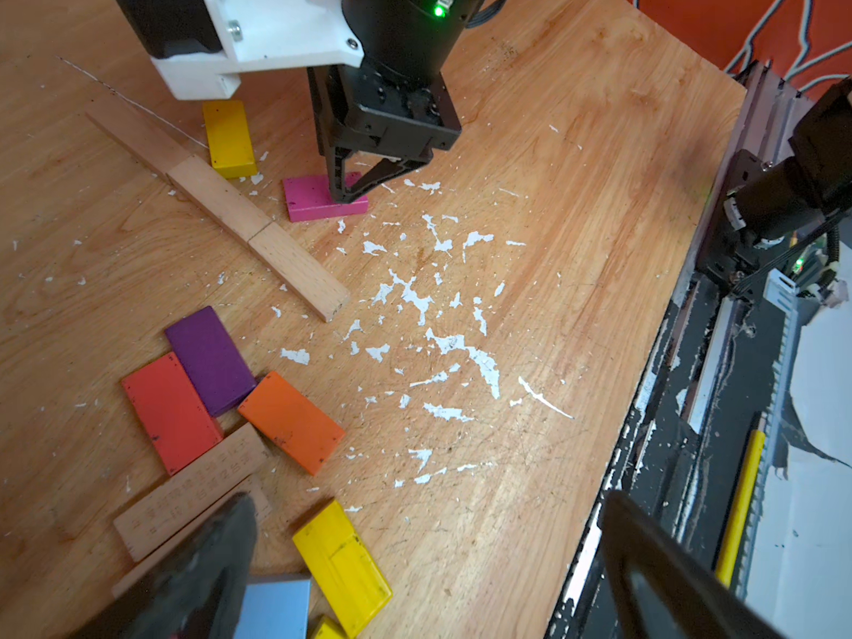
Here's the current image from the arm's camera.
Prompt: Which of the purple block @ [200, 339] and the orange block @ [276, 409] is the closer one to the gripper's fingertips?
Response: The orange block

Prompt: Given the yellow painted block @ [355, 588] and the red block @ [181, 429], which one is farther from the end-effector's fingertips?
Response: The red block

